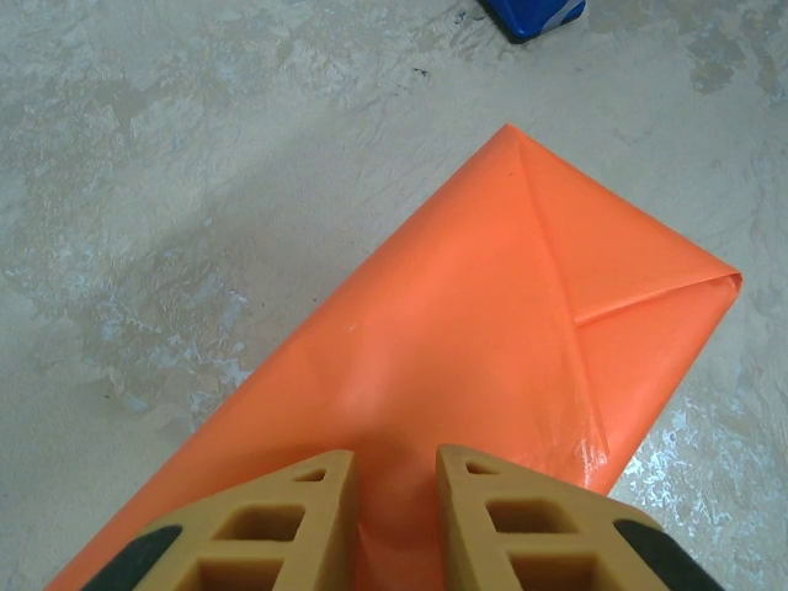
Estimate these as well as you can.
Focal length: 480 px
(1) gripper to the bright orange paper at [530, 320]: go left or go right?
Solution: Right
(2) how far forward along the gripper's pointing direction is the bright orange paper relative to the finger tips
Use centimetres.
Solution: 1.9 cm
(3) To aim at the bright orange paper, must I shift up or down in what my camera sees?
Solution: Up
